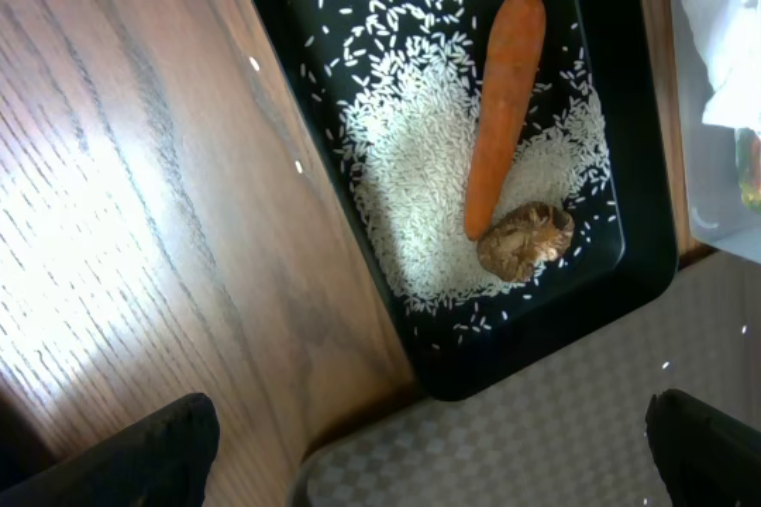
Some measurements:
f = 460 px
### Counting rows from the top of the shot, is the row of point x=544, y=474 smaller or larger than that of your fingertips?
Larger

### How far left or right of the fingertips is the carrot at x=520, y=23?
Right: 4.5 centimetres

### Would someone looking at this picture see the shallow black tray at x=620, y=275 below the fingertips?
No

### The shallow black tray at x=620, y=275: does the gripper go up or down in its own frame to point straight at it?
Down

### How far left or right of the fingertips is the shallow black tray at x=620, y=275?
Right: 13.4 centimetres

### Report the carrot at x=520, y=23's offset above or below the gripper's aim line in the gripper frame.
Up: 7.6 centimetres

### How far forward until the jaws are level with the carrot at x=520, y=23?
19.3 centimetres

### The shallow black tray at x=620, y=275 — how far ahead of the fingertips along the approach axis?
21.9 centimetres

